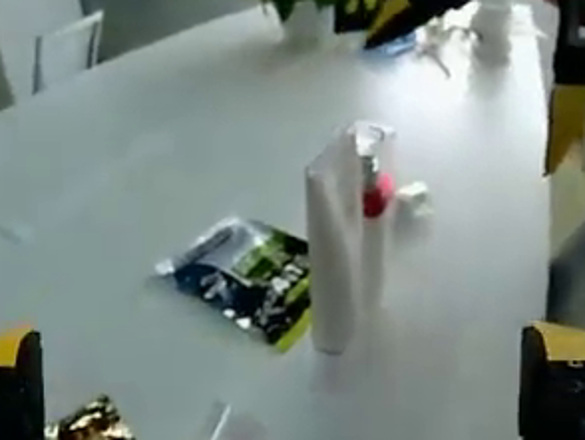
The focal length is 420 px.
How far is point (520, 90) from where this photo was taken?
701 millimetres

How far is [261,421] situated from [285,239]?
195mm

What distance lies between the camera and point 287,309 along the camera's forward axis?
35.5 cm

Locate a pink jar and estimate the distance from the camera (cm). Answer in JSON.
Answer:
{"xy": [377, 192], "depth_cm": 26.1}

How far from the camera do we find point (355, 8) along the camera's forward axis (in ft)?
3.336

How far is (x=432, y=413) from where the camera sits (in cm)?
26.8

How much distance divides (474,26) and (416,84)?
11.26 inches

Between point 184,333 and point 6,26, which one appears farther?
point 6,26

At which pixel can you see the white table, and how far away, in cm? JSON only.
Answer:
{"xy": [86, 182], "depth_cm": 55.5}

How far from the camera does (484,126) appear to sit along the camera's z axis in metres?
0.597

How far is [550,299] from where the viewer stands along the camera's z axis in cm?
33.4

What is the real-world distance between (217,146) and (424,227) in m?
0.330

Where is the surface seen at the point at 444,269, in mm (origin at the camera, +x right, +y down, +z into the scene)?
(142, 50, 378)

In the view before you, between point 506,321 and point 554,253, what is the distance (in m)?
0.103

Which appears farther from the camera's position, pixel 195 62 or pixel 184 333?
pixel 195 62

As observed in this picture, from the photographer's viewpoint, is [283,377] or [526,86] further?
[526,86]

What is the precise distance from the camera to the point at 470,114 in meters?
0.634

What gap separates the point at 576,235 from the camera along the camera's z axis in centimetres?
33.6

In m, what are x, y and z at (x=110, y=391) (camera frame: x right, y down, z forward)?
(-0.141, 0.142, 0.296)

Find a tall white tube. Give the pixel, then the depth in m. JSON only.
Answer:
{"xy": [335, 241], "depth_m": 0.218}
